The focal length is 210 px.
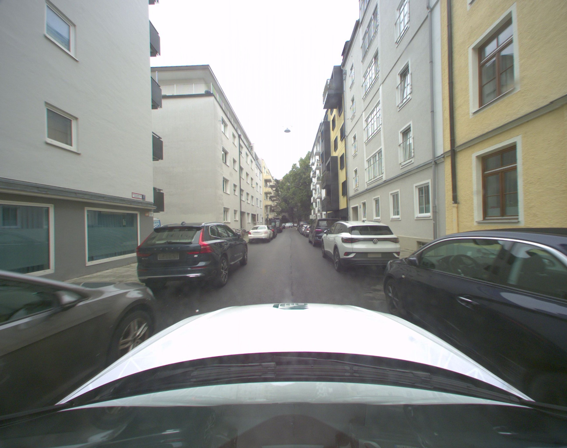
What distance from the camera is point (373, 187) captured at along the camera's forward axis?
46.4 ft

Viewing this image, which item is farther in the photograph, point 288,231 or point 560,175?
point 288,231

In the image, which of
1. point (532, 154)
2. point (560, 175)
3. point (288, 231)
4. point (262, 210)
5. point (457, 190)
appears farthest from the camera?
point (262, 210)

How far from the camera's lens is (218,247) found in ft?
16.8

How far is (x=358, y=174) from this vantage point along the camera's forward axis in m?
17.3

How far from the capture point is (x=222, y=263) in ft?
17.3

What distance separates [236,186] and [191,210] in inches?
309

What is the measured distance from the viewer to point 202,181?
17.8 m

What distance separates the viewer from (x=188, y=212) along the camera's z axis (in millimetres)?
17849

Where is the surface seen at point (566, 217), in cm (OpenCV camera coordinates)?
(581, -11, 442)

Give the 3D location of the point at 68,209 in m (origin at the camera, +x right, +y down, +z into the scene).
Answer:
(-6.19, -0.37, 6.01)

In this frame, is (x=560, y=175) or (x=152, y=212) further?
(x=152, y=212)

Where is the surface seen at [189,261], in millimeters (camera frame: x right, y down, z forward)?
(-2141, 842, 4646)

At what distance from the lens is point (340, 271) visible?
6.21 meters

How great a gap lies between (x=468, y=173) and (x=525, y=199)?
1.91m

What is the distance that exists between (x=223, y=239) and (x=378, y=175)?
37.0ft

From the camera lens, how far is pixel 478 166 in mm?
6530

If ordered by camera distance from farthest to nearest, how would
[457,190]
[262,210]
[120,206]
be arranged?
[262,210]
[120,206]
[457,190]

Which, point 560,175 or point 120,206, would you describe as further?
point 120,206

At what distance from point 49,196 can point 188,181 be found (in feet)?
42.5

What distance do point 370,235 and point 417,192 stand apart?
525cm

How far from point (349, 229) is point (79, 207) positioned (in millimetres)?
8075

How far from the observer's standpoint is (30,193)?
499cm
